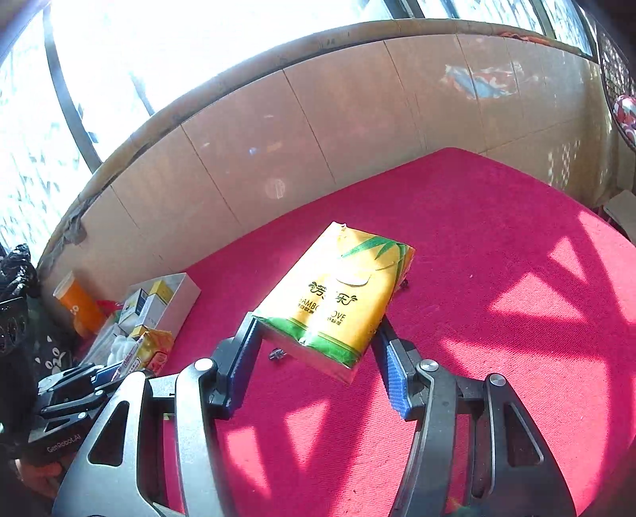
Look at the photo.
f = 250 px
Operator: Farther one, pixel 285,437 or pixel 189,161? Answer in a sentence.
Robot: Pixel 189,161 is deeper.
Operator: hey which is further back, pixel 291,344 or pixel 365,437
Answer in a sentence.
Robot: Pixel 365,437 is farther.
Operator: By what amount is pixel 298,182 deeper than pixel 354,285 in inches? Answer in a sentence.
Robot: Pixel 298,182 is 12.8in farther back.
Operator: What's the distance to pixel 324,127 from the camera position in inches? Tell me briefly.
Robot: Close to 15.0in.
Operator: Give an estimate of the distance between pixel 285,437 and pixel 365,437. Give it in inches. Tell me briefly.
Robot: Around 2.5in.
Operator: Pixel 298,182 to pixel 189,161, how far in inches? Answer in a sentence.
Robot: It's about 8.0in.
